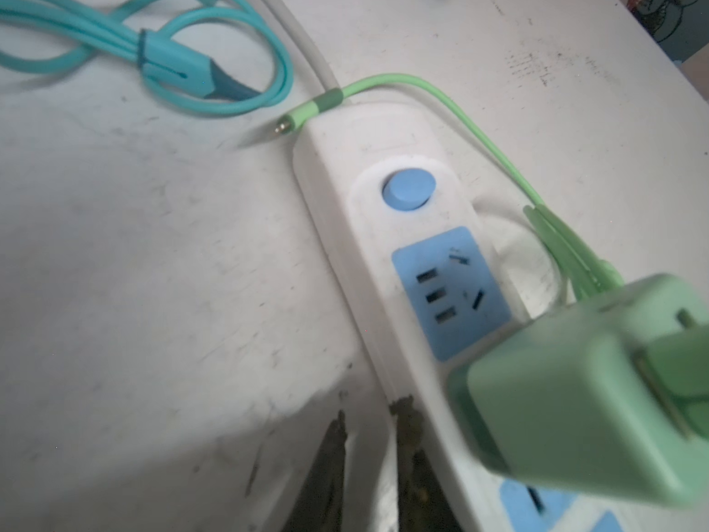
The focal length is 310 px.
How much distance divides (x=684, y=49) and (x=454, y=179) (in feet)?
1.552

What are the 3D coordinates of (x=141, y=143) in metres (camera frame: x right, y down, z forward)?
(-0.074, -0.040, 0.110)

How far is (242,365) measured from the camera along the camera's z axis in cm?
9.9

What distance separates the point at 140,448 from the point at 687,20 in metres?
0.593

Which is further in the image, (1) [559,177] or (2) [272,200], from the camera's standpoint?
(1) [559,177]

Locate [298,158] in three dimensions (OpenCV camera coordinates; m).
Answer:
(-0.021, -0.038, 0.117)

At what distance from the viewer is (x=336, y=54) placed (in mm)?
153

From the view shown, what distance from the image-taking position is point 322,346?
10.8cm

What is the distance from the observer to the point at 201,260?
0.342 feet

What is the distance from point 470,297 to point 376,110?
7.2 centimetres

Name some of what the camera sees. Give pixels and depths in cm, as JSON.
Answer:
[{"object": "strip", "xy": [373, 142], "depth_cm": 11.0}, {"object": "adjacent socket", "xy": [450, 284], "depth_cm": 9.9}]

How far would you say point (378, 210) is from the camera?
0.102 meters

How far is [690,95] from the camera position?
0.964 feet

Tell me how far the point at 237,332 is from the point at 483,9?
261 mm

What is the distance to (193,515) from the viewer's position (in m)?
0.085

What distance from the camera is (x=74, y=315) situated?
0.090 meters

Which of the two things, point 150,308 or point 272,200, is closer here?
point 150,308

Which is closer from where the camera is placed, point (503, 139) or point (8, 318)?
point (8, 318)
